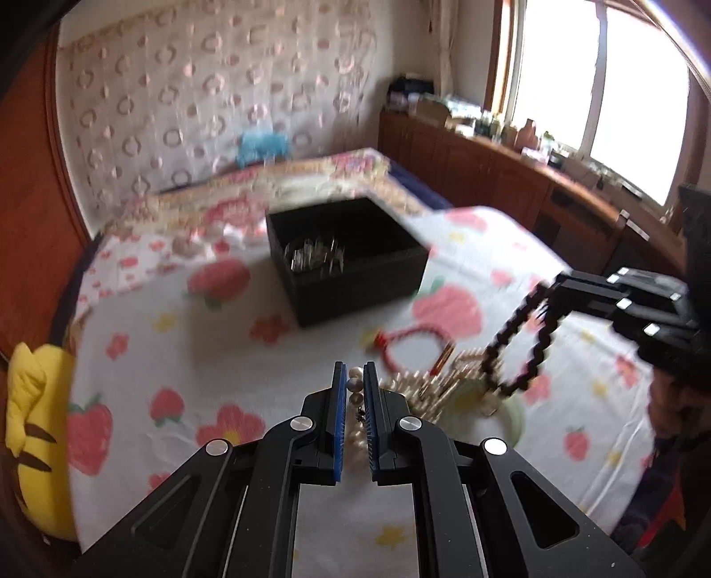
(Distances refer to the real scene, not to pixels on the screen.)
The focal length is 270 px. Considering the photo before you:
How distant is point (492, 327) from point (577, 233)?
1164mm

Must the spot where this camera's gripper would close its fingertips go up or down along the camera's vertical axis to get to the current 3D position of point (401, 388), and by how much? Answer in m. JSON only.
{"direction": "down", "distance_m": 0.029}

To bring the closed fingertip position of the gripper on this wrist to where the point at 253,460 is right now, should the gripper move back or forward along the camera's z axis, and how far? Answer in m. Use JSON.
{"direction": "back", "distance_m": 0.064}

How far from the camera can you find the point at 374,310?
260mm

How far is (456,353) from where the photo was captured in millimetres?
231

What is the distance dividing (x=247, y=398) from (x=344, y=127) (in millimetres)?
2172

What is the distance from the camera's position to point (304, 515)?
13.4cm

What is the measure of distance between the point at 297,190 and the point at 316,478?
116.4 centimetres

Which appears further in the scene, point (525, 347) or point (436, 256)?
point (436, 256)

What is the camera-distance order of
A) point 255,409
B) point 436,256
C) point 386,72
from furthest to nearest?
point 386,72 > point 436,256 > point 255,409

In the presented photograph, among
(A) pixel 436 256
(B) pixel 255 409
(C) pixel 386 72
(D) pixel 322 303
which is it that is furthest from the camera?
(C) pixel 386 72

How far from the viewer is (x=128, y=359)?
0.643 feet

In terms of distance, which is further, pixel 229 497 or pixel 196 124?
pixel 196 124

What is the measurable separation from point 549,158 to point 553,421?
1.545 metres

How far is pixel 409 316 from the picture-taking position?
0.847 ft

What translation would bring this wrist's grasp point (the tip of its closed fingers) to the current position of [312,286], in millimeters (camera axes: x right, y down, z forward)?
(-32, -47, 76)

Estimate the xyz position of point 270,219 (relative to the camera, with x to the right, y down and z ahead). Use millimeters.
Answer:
(-91, -89, 275)

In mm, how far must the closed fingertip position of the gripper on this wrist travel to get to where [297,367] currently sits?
97

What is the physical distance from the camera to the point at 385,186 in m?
1.145

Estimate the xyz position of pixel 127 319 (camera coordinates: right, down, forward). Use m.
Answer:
(-0.256, 0.019, 0.228)

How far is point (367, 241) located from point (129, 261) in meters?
0.820

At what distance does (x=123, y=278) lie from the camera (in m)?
0.585

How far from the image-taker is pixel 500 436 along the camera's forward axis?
6.88 inches

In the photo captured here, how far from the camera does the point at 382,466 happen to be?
0.218 feet

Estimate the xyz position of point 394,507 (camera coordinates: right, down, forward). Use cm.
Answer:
(2.6, 13.4, 14.1)

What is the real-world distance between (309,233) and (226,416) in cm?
21.6

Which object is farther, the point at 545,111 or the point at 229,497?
the point at 545,111
